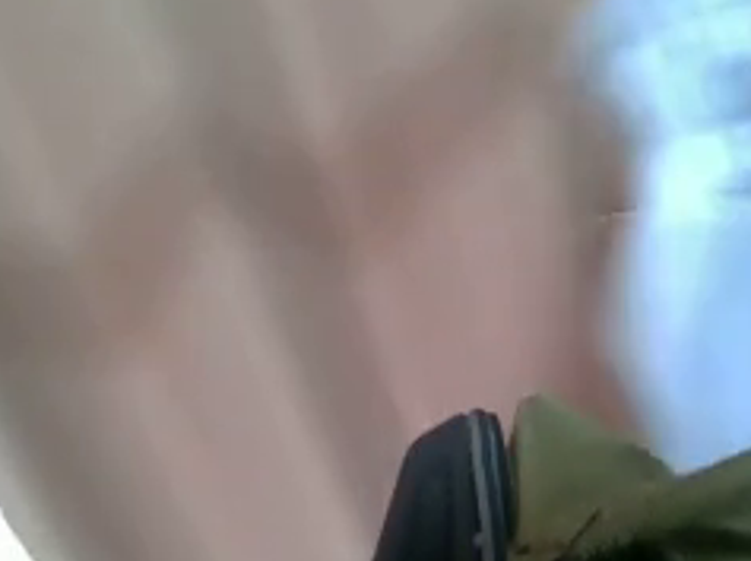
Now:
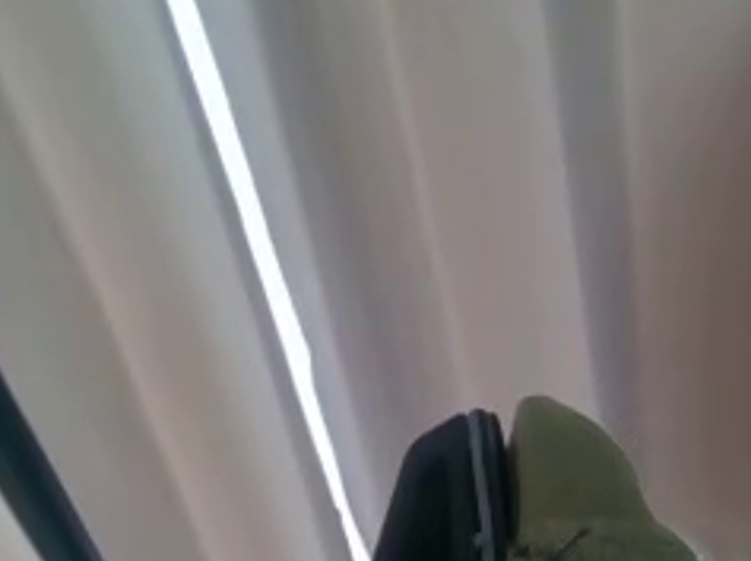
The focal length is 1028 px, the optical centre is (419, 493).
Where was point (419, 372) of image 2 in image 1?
out of view
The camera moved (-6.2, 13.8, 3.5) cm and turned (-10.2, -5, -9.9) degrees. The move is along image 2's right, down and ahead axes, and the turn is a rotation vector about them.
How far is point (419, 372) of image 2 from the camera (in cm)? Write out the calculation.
Same point in image 1: out of view, so can't triangulate
Depth: about 66.3 cm
